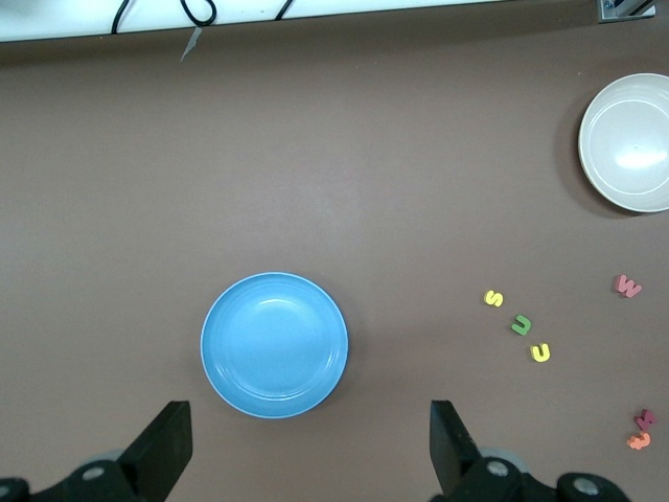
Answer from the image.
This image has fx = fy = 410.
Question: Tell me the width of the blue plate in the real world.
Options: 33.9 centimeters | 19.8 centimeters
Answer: 19.8 centimeters

